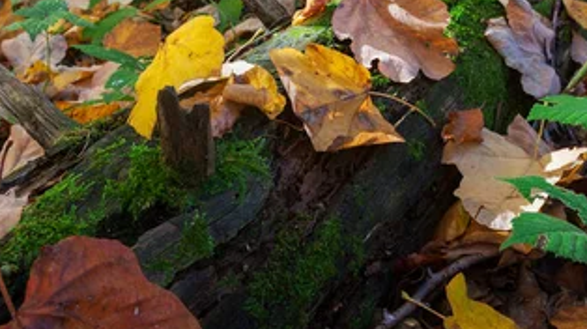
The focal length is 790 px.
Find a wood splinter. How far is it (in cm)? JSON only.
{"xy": [186, 137], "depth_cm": 39.5}
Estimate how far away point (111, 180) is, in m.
0.42
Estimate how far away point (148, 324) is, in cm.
33.6
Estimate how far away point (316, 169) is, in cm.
45.2
